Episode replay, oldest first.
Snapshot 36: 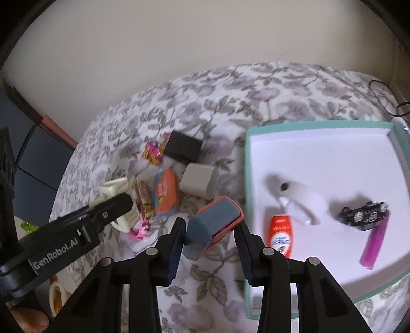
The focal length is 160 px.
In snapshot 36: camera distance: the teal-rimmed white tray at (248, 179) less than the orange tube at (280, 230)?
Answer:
Nope.
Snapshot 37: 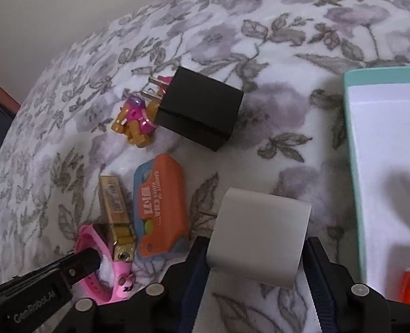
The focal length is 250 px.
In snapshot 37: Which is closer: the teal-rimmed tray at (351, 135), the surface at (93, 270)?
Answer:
The teal-rimmed tray at (351, 135).
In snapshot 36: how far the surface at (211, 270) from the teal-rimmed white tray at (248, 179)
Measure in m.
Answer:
Roughly 0.119 metres.
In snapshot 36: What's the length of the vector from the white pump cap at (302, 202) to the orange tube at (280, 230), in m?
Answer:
Roughly 0.038 metres.
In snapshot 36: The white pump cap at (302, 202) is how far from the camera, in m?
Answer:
Roughly 0.123 metres.
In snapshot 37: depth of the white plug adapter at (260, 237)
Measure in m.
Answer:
Roughly 0.100 metres.
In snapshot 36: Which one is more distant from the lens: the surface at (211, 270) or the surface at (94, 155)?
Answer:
The surface at (94, 155).
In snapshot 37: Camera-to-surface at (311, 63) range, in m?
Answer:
Roughly 0.169 metres.
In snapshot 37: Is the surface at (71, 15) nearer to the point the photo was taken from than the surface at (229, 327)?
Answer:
Nope.
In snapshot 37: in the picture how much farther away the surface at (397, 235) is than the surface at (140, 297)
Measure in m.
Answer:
Roughly 0.023 metres.
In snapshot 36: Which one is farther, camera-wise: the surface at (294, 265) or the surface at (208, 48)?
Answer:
The surface at (208, 48).
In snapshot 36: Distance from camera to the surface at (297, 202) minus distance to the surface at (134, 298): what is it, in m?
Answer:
Roughly 0.085 metres.
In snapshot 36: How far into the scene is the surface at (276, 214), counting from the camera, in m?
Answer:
Roughly 0.169 metres.
